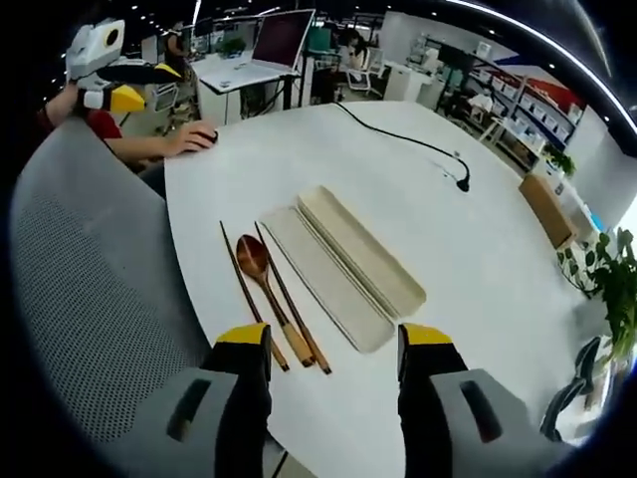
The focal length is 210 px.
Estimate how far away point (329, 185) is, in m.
0.384
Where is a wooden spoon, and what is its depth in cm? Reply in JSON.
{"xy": [267, 295], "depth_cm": 24.0}
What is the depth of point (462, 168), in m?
0.533
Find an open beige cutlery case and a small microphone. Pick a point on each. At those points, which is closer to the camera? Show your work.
Open beige cutlery case: pixel (343, 264), depth ≈ 28.4 cm
Small microphone: pixel (460, 182), depth ≈ 45.6 cm
Depths: 28.4 < 45.6
Answer: open beige cutlery case
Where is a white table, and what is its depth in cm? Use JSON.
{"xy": [448, 239], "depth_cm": 34.3}
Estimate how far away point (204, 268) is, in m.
0.252
